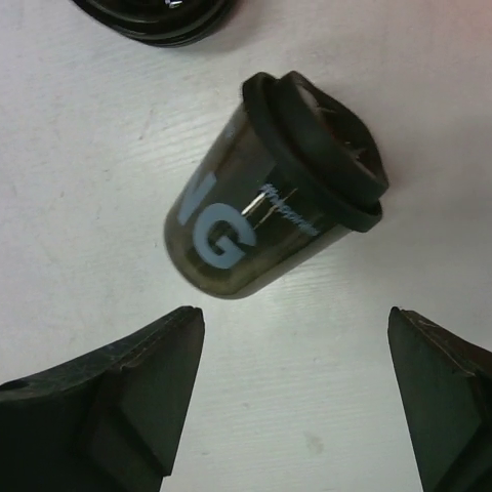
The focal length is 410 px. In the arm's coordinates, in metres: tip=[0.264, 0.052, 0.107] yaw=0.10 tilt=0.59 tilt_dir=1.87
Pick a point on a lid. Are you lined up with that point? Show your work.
Lid: at (158, 23)
Where the gripper would land: (313, 226)
Offset right in the picture: about -0.071 m
Offset up in the picture: about 0.107 m
Picture right, in the arm's axes = (cos(yaw), sin(yaw)) = (cos(0.10), sin(0.10)) = (0.995, 0.100)
Picture up, in the arm's axes = (-sin(yaw), cos(yaw)) = (-0.100, 0.995)
Move = offset right * picture right + offset up * picture up = -0.071 * (0.995, 0.100) + 0.107 * (-0.100, 0.995) = (-0.081, 0.099) m
Goal = tip + move = (0.264, 0.052) + (-0.081, 0.099) = (0.183, 0.151) m
Length of the move = sqrt((-0.081)^2 + 0.099^2) = 0.128 m
Lined up (within 0.02 m)? 0.128 >= 0.02, so no
